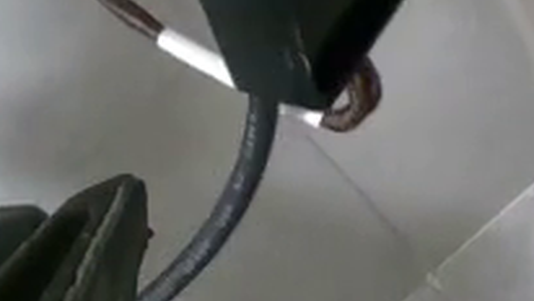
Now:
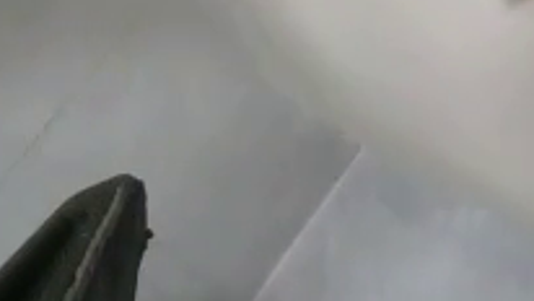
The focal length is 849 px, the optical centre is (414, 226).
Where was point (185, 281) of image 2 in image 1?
[414, 186]
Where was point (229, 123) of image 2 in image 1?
[501, 17]
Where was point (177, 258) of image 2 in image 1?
[412, 157]
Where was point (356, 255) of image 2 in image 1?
out of view
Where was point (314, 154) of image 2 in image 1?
out of view
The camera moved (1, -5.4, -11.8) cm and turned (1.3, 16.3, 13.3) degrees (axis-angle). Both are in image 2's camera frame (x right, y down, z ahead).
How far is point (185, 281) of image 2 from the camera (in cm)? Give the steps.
Match in image 1: (414, 186)
Lens distortion: small
Without the rotation = (414, 186) rotated by (-1.3, -16.3, -13.3) degrees = (161, 234)
Parallax in y = 234 - 281 = -47 px
Pixels from centre = 234 - 226 = 8 px
Depth = (focal length * move down - pixels from centre * move ahead) / parallax = (849 * (-5.4) - 8 * (-11.8)) / (-47) = (-4584.6 - (-94.4)) / (-47) = -4490.2 / (-47) = 95.5 cm
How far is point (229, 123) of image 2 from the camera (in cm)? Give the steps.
Match in image 1: (501, 17)
Lens distortion: small
Without the rotation = (501, 17) rotated by (-1.3, -16.3, -13.3) degrees = (210, 47)
Parallax in y = 47 - 123 = -76 px
Pixels from centre = 47 - 226 = -179 px
Depth = (focal length * move down - pixels from centre * move ahead) / parallax = (849 * (-5.4) - (-179) * (-11.8)) / (-76) = (-4584.6 - 2112.2) / (-76) = -6696.8 / (-76) = 88.1 cm
